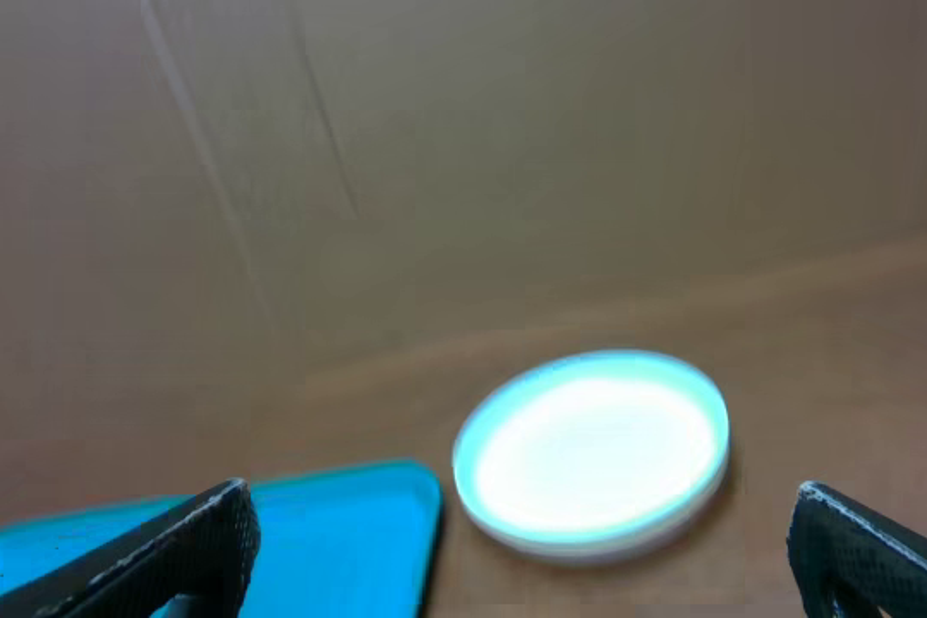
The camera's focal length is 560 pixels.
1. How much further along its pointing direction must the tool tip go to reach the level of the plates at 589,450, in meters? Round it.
~0.24 m
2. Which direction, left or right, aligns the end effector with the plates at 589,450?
right
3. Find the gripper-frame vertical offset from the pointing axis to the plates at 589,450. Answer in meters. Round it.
0.18 m down
